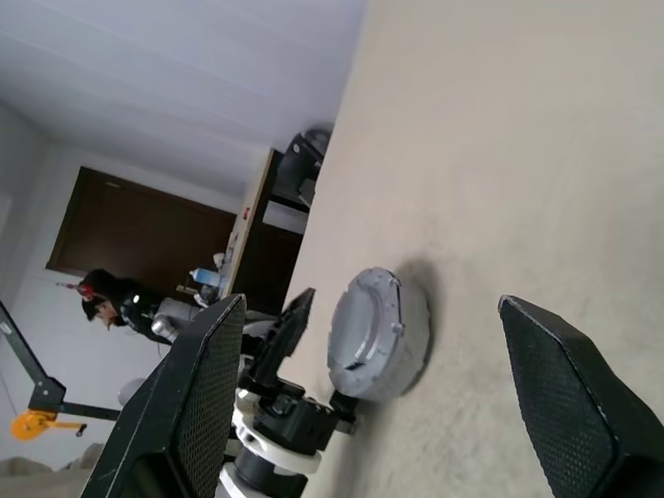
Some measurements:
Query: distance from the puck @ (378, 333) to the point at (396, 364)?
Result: 21 millimeters
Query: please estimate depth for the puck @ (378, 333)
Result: 240 millimeters
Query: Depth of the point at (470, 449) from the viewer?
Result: 179 millimeters
